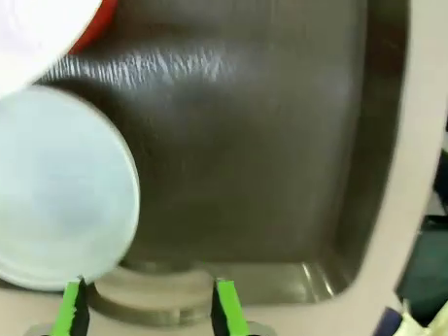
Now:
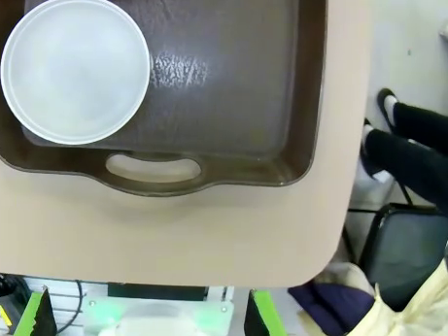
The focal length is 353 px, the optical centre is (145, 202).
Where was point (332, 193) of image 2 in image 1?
[376, 289]
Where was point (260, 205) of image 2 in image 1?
[289, 310]
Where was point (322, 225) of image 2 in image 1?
[358, 321]
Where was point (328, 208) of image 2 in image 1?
[369, 304]
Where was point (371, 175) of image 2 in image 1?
hidden
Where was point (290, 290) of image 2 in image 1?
hidden
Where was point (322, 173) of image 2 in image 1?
[367, 270]
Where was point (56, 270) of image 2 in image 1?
out of view
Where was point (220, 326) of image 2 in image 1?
out of view
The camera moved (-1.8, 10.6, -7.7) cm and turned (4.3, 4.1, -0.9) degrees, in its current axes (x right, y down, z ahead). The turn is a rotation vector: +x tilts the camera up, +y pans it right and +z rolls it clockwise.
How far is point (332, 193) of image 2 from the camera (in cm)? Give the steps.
In image 1: (376, 289)
Lens distortion: too large to triangulate
Depth ~ 33.5 cm
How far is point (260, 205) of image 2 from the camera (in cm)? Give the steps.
In image 1: (289, 310)
Lens distortion: too large to triangulate
Depth ~ 33.9 cm
